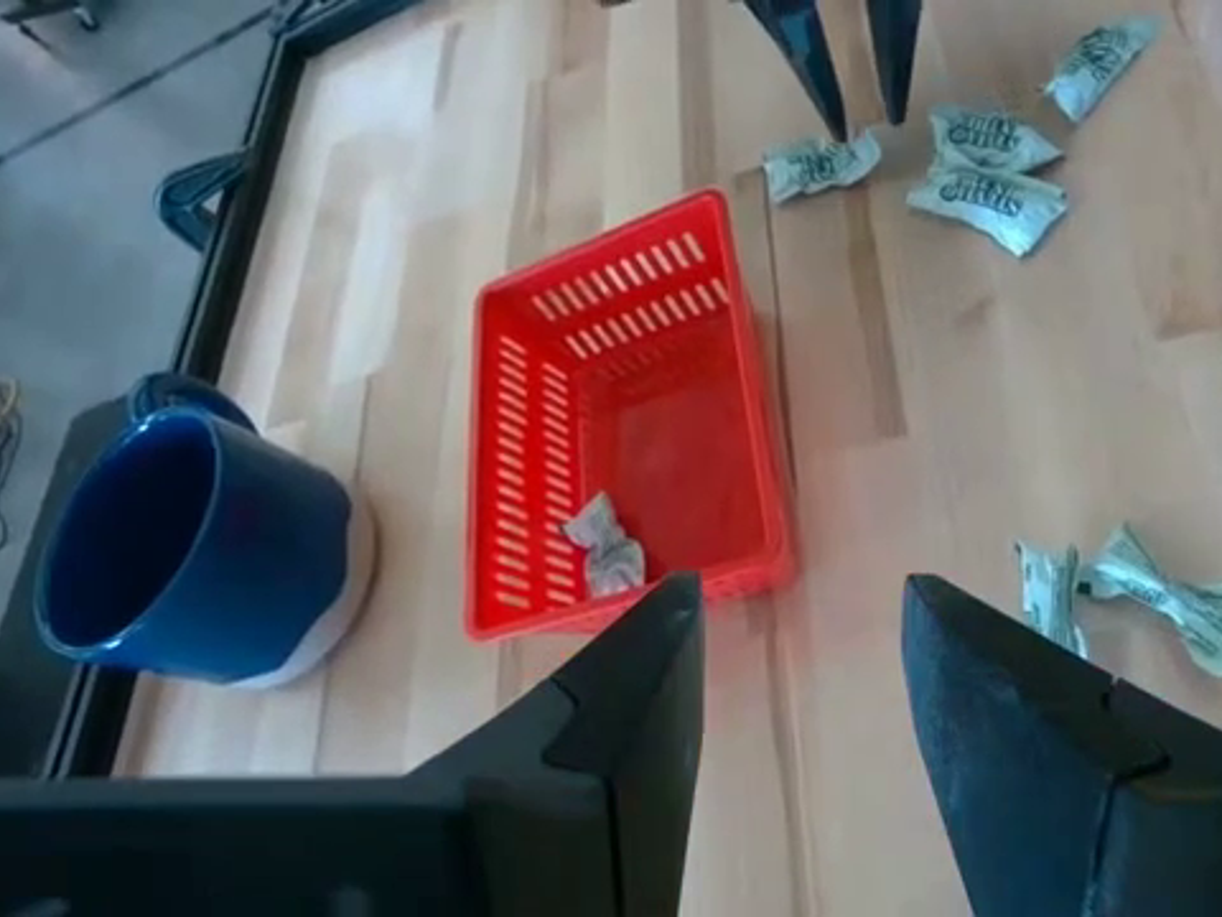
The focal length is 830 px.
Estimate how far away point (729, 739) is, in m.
0.279
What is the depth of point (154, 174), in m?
2.621
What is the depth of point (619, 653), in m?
0.080
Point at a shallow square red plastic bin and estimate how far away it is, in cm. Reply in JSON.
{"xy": [617, 368], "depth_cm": 36.3}
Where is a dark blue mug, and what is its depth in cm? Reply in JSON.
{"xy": [204, 574], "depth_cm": 30.4}
